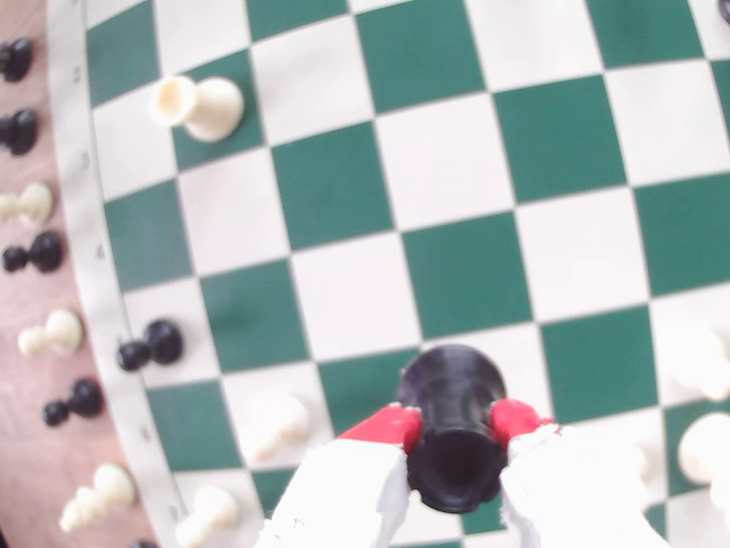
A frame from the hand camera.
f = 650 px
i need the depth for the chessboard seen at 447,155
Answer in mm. 199 millimetres
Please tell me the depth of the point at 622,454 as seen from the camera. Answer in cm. 19.5 centimetres
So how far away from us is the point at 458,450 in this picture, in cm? 9.1 centimetres
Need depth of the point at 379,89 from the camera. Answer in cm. 20.1 centimetres
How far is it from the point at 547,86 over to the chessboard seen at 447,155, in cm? 3.9 centimetres
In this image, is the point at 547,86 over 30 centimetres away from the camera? no
